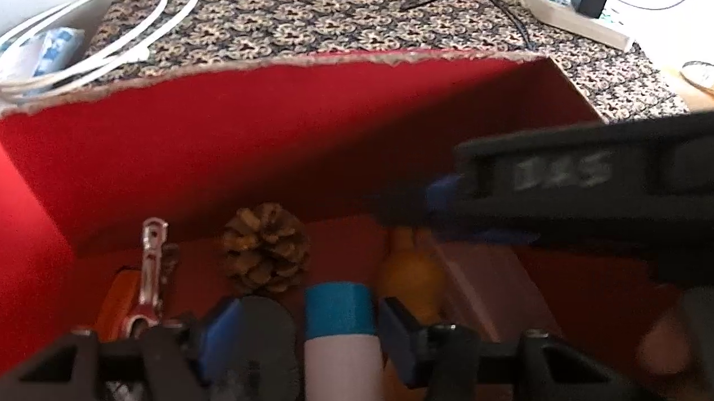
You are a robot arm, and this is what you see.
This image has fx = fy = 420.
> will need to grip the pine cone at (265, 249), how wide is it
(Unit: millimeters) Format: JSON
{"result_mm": 47}
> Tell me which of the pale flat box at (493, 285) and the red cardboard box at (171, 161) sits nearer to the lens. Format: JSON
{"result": "red cardboard box"}
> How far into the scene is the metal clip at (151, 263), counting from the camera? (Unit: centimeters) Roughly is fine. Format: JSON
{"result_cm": 21}
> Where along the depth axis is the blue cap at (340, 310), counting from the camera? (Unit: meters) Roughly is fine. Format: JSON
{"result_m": 0.21}
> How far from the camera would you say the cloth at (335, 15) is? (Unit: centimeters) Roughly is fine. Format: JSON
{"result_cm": 43}
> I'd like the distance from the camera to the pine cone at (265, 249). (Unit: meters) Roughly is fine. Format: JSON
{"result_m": 0.22}
